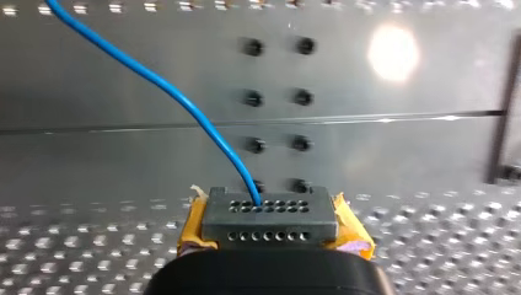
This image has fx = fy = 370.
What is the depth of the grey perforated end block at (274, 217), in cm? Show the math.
Real size ≈ 3.9 cm
Endpoints: (203, 217), (334, 217)
Size in pixels = 334 - 203 = 131 px
Depth = focal length · real size / size in pixels = 370 · 3.9 / 131 = 11.0 cm
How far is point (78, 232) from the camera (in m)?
0.255
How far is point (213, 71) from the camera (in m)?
0.223
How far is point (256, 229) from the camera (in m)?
0.107
